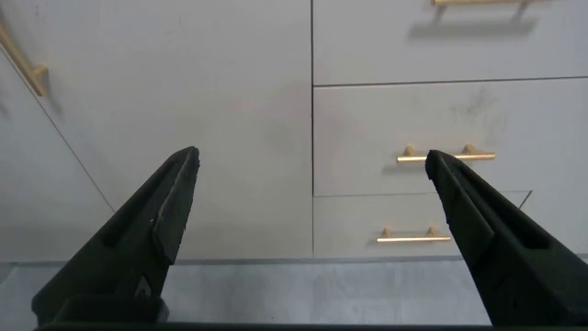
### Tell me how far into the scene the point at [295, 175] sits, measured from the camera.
Maybe 51.2 centimeters.

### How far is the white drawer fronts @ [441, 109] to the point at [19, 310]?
Around 102.6 centimeters, point to point.

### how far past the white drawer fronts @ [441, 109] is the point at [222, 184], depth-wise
10.5 centimeters farther.

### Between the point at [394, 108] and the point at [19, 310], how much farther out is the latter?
30.5 centimeters.

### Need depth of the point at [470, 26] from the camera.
The camera is 34.8 centimeters from the point at [470, 26].

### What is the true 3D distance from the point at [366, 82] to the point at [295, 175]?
Just about 19.5 centimeters.

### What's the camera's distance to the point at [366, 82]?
Its depth is about 39.5 centimeters.

